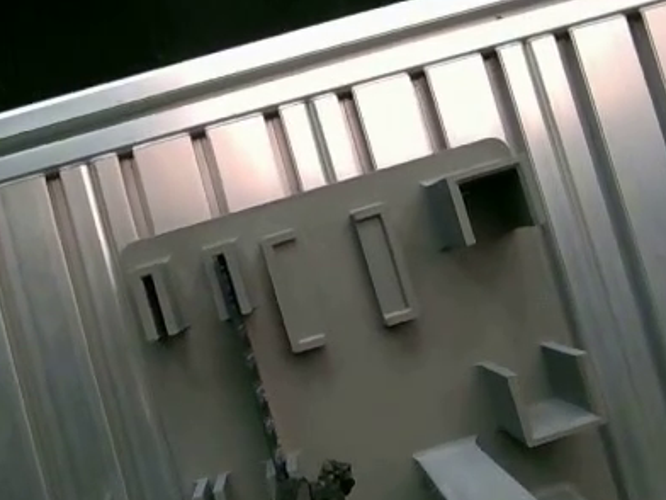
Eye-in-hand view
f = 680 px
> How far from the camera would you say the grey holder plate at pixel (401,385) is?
about 34.6 cm
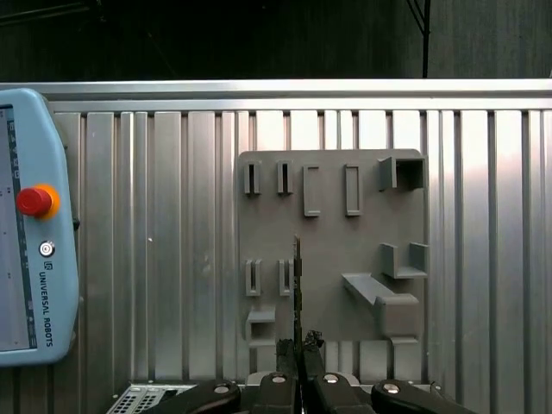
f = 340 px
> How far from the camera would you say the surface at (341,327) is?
about 38.8 cm
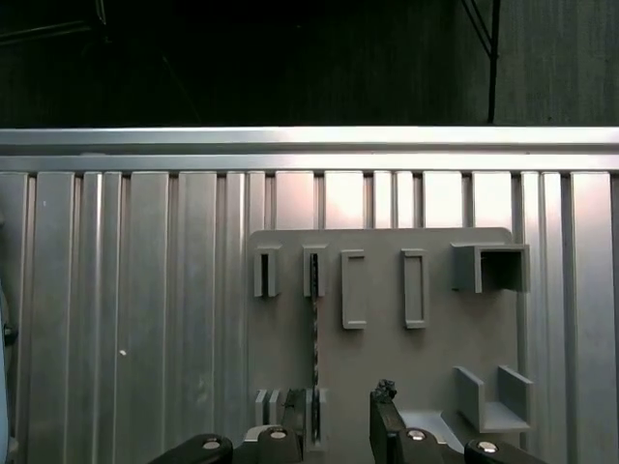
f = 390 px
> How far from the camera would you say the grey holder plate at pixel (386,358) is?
about 29.6 cm
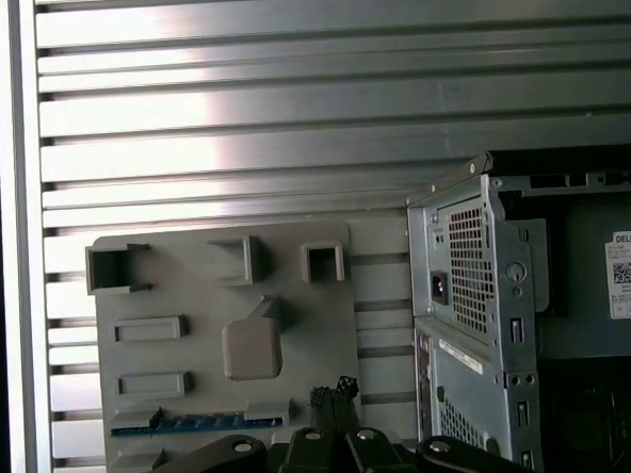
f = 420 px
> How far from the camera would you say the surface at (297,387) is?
about 35.3 cm
